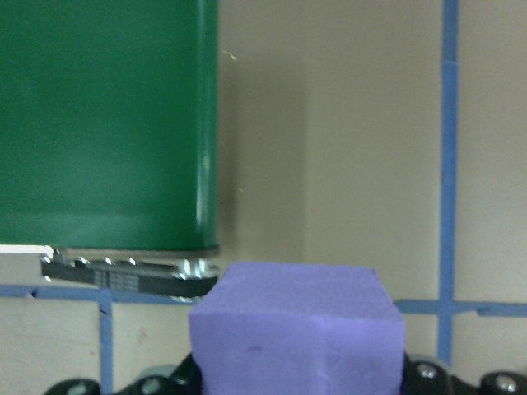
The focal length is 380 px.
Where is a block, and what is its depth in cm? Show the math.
Location: (296, 328)
Edge pixels: (189, 328), (404, 328)
Apparent span = 404 - 189 = 215 px
Physical span ≈ 6.8 cm
Depth = focal length · physical span / apparent span = 380 · 6.8 / 215 = 12.0 cm
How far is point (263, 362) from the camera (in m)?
0.12
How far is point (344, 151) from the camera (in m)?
0.26
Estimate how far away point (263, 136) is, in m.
0.27
